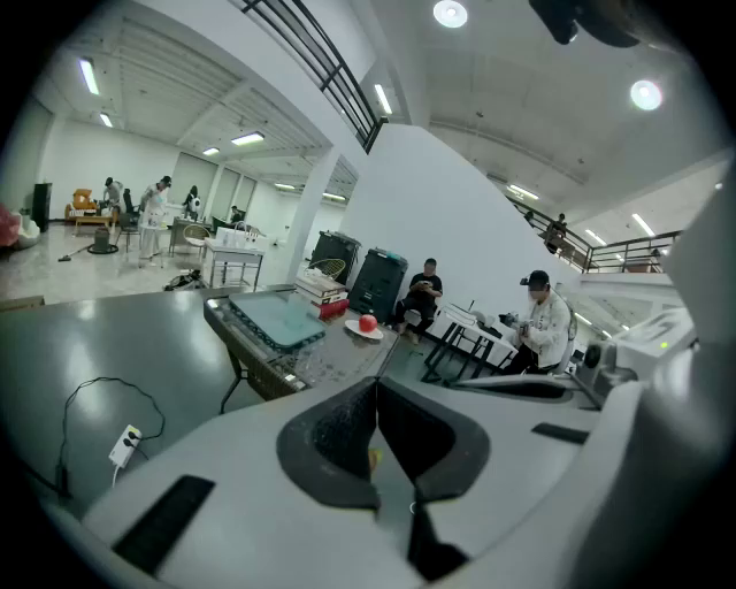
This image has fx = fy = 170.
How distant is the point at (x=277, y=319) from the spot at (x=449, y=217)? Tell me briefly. About 2.95 m.
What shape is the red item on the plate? Round, like a ball
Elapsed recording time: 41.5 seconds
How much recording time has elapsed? 41.5 seconds
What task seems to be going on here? It isn't clear from this one view, but people seem to be working with equipment at several tables around the room.
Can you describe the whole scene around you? I'm in a large, white-walled indoor space with bright ceiling lights and a railed upper level. Several people are standing or sitting around the room near tables and equipment, and two large dark cases stand by the wall. My gripper is in the foreground, with a low table beyond it holding a plate with a round red item and a stack of books or boxes.
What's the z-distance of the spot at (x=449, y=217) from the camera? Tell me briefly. Its depth is about 2.61 m.
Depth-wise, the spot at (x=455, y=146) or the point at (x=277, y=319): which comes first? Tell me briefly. The point at (x=277, y=319) is nearer.
